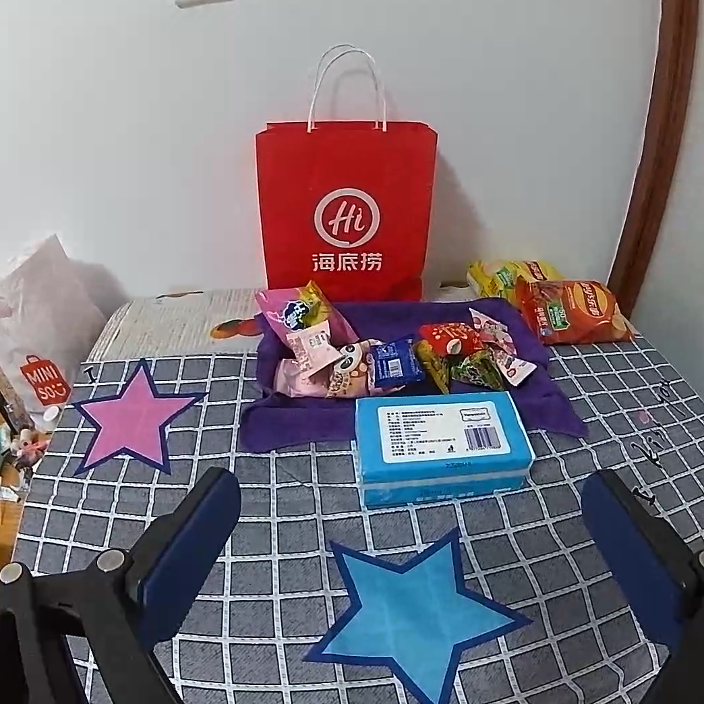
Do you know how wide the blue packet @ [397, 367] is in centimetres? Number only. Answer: 4.9
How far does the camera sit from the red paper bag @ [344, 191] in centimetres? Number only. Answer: 48.9
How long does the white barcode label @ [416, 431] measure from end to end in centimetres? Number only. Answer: 11.5
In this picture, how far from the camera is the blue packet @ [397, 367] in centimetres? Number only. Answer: 43.8
